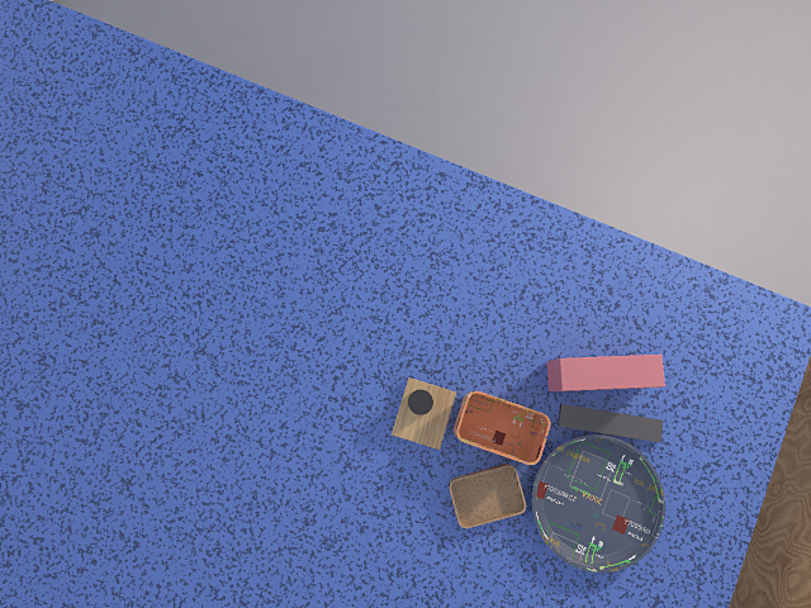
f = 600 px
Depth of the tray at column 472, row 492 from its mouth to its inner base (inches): 0.5
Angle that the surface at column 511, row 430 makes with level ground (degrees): 0
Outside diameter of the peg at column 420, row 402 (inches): 1.2
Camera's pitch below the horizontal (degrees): 81
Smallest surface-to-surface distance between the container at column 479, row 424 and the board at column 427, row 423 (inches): 0.4
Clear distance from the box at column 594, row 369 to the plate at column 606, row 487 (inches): 2.1
